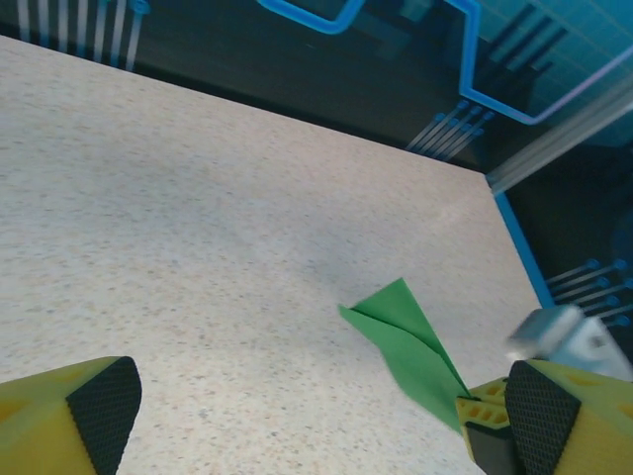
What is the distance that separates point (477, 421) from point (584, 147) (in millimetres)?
729

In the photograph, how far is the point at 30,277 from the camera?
0.333m

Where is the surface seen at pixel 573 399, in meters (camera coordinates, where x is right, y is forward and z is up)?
(0.047, 0.069, -0.030)

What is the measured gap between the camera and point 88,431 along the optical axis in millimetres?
75

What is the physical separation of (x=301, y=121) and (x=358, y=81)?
10.8cm

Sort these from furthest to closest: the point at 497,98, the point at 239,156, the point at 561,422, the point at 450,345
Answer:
the point at 497,98, the point at 450,345, the point at 239,156, the point at 561,422

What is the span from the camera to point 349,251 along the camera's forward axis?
542mm

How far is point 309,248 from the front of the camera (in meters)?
0.507

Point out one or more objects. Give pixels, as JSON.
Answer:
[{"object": "paper plane", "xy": [410, 346]}]

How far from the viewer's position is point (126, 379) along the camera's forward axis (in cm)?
8.8

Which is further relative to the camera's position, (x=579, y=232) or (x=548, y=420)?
(x=579, y=232)

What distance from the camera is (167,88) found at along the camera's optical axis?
1.675 ft

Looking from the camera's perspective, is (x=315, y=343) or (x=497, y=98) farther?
(x=497, y=98)

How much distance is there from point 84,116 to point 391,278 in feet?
1.438

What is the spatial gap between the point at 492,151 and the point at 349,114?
1.202 feet

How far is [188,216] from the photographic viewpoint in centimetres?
43.9

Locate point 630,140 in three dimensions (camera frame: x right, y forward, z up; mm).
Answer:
(575, 697, 177)

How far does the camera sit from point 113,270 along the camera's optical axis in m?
0.370
